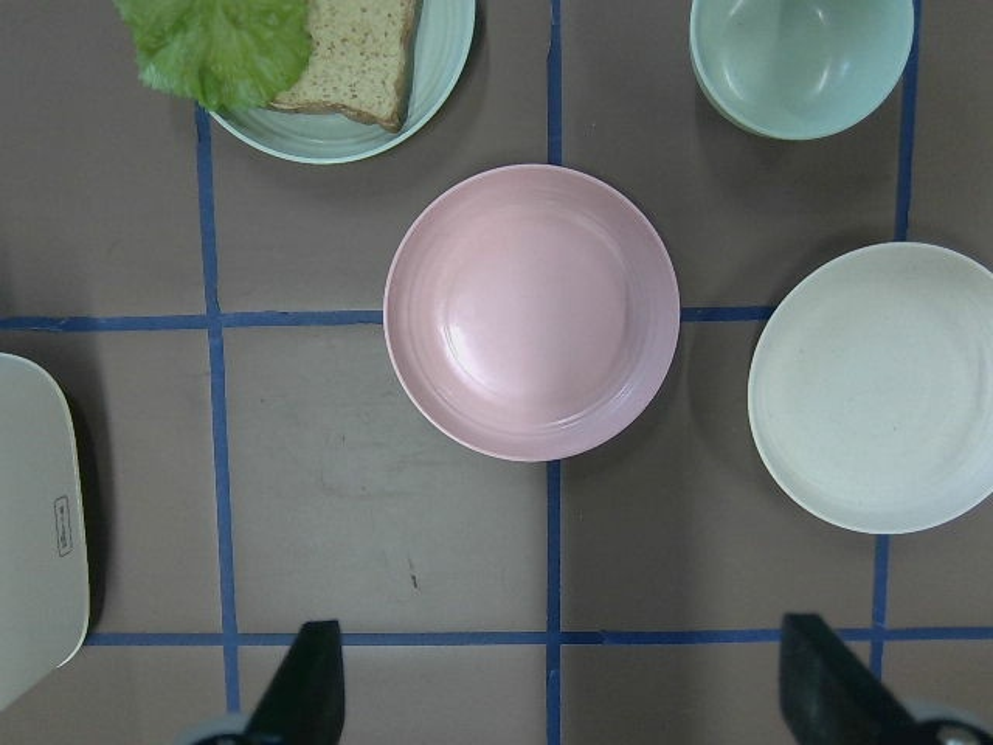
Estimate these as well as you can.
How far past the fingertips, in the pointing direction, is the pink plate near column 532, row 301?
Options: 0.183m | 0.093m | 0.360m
0.360m
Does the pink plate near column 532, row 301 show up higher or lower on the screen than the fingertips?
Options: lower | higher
higher
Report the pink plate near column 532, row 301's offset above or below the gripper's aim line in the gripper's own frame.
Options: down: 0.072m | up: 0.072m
up: 0.072m
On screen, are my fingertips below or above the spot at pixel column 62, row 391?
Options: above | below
below
